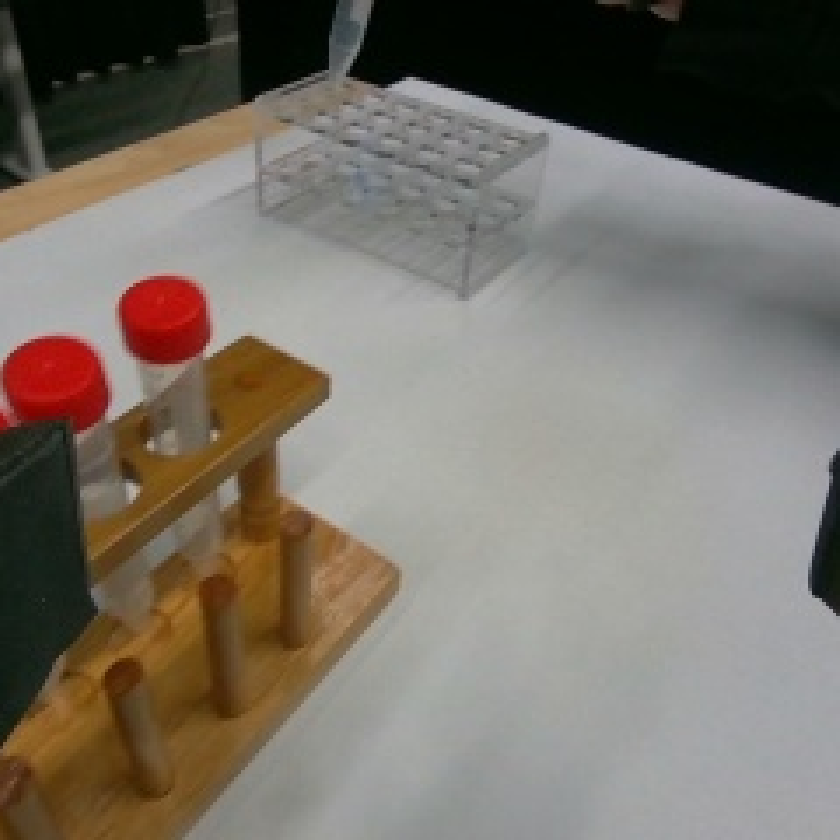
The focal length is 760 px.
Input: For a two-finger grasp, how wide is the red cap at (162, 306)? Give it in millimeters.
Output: 20
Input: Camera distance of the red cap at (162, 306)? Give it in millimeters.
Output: 177
